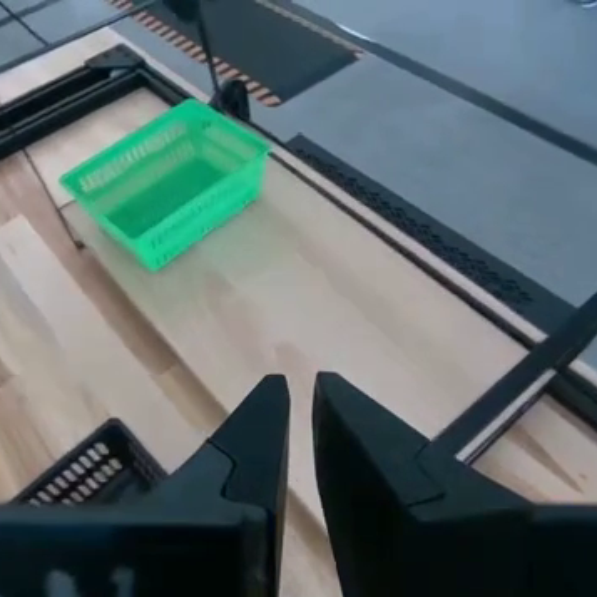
Determine the axial distance between the fingertips and the black basket at column 106, row 470. ~23.1 cm
What horizontal-and-vertical displacement aligns the gripper with the black basket at column 106, row 470? left: 11.7 cm / down: 19.8 cm
